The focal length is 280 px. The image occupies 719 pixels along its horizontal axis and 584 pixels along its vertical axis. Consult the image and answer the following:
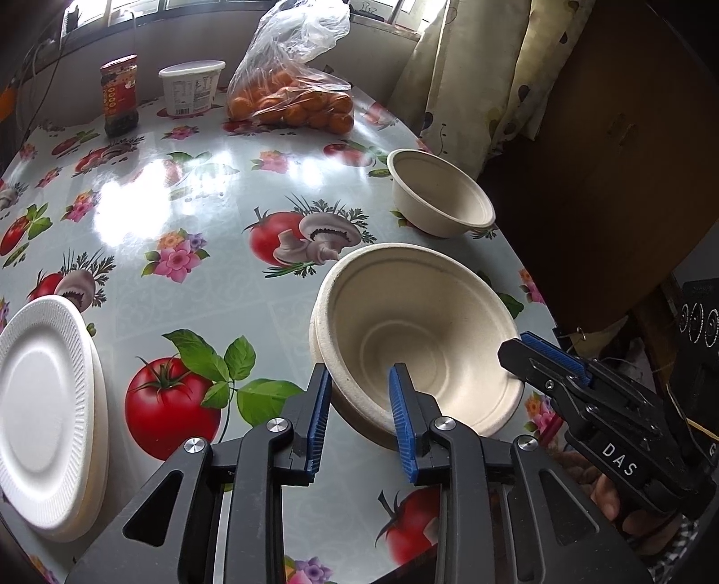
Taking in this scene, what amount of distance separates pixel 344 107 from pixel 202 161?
227 millimetres

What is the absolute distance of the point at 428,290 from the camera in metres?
0.189

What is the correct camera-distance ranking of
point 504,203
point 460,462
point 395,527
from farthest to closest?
point 504,203 > point 395,527 > point 460,462

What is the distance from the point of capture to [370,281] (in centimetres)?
17.1

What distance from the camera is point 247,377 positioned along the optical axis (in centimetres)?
16.0

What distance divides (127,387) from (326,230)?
0.686 feet

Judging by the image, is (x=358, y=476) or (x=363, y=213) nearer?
(x=358, y=476)

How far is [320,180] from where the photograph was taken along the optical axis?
28.8 cm

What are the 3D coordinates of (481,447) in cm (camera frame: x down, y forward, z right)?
(4.3, 6.7, 3.6)

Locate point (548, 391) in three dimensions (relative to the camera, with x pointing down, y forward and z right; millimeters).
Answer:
(47, 115, 101)

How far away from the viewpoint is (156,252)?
182 millimetres

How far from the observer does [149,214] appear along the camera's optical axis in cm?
19.9

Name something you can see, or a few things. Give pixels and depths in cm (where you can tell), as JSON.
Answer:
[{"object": "beige paper bowl", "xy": [404, 315], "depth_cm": 19.1}, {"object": "white tub", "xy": [190, 86]}, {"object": "red-labelled jar", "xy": [119, 93]}]

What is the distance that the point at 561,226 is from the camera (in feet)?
2.317

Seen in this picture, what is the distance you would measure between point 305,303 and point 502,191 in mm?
953

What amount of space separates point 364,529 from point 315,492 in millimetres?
40

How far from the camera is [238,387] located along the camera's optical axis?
0.507ft

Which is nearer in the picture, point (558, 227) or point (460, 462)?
point (460, 462)
